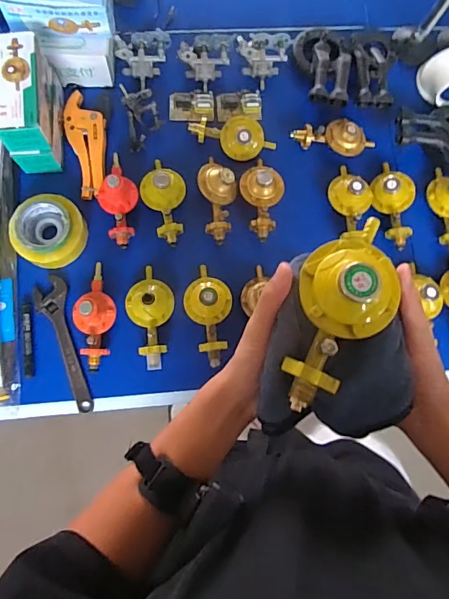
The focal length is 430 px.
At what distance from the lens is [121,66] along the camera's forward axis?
34.51 inches

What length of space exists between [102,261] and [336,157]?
531 mm

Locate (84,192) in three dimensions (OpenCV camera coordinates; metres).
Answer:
(-0.269, -0.207, 0.809)

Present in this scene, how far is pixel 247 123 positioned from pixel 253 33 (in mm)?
225

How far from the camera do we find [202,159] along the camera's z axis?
868 mm

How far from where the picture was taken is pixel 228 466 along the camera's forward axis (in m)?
0.56

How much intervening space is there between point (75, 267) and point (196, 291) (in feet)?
0.75

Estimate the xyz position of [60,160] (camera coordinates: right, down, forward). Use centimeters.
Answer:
(-31.7, -27.0, 81.0)

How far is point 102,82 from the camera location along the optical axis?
84.4 centimetres

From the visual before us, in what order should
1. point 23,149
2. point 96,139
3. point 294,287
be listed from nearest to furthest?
point 294,287, point 23,149, point 96,139

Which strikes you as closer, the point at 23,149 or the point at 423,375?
the point at 423,375

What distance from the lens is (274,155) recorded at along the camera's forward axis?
88.1cm

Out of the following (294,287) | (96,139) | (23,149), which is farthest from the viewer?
(96,139)

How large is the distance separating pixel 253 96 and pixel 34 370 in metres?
0.67

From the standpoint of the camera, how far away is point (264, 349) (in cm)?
38.4

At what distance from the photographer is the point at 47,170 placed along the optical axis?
2.623ft

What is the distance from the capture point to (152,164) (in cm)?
85.2

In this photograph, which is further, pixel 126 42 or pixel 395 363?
pixel 126 42

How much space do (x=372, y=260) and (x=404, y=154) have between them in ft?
2.11

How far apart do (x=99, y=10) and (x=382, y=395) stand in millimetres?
785

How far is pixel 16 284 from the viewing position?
778 mm

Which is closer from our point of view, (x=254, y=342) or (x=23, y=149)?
(x=254, y=342)

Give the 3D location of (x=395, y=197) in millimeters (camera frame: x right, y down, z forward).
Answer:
(329, -198, 829)
